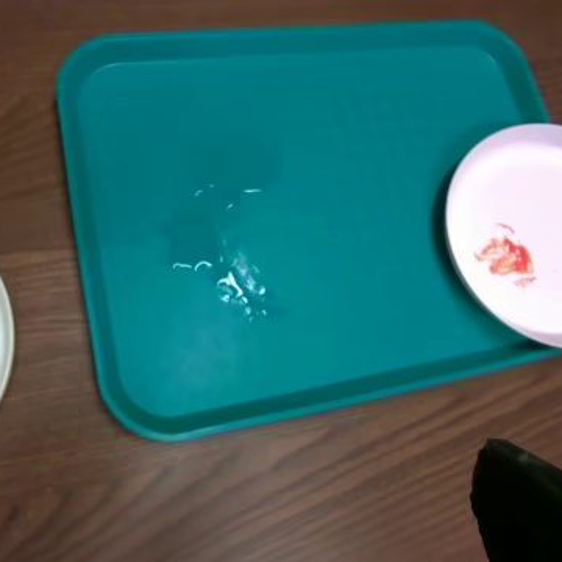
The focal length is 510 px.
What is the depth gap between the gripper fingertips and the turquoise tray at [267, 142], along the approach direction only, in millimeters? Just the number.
339
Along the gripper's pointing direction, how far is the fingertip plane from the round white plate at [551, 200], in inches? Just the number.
13.4
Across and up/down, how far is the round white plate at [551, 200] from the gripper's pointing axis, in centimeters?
right 27.1, down 5.3
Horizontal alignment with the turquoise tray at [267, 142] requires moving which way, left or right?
right
